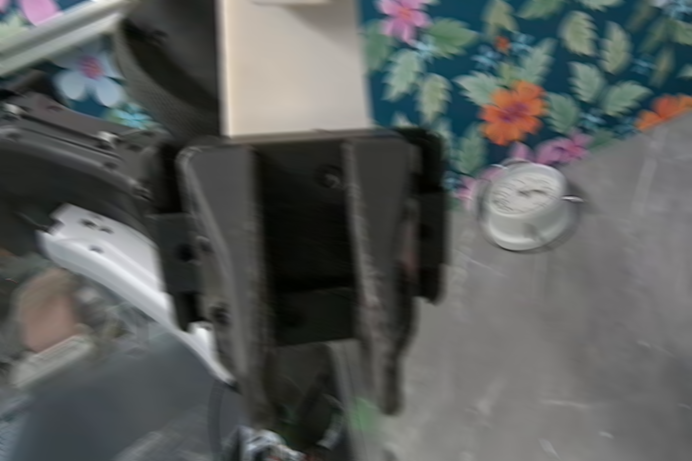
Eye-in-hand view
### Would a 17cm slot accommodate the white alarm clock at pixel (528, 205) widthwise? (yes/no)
yes

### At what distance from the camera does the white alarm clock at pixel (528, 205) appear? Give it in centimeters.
63.2cm

